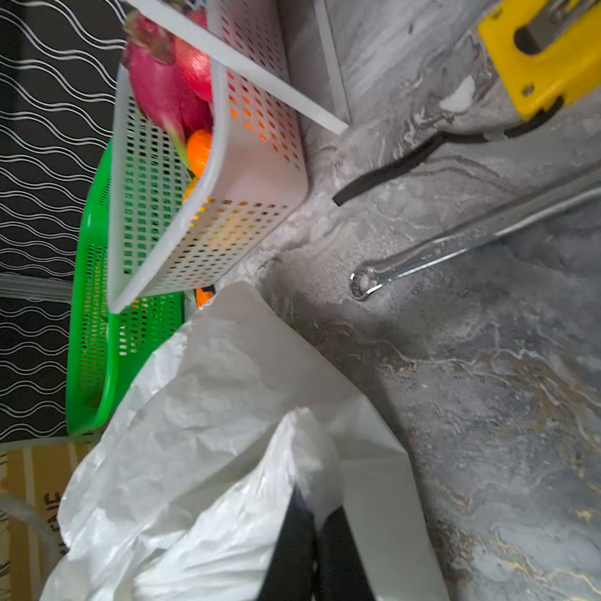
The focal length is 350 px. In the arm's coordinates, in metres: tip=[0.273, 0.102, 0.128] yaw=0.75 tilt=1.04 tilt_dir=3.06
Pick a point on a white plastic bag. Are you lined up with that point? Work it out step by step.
White plastic bag: pixel (175, 497)
Spot straight below the gripper: (491, 443)
Gap right in the picture ~ -0.084 m
Gap up in the picture ~ -0.016 m
Picture right, in the arm's axes = (cos(yaw), sin(yaw)) = (cos(0.75), sin(0.75)) = (0.732, 0.682)
Picture up, in the arm's axes = (-sin(yaw), cos(yaw)) = (-0.682, 0.732)
Move = gap right * picture right + gap up * picture up = -0.084 * (0.732, 0.682) + (-0.016) * (-0.682, 0.732) = (-0.051, -0.069) m
Target = tip + move = (0.273, 0.102) + (-0.051, -0.069) = (0.222, 0.033) m
Length of the move = sqrt((-0.051)**2 + (-0.069)**2) = 0.086 m
Lined up (within 0.02 m)? 0.086 >= 0.02, so no
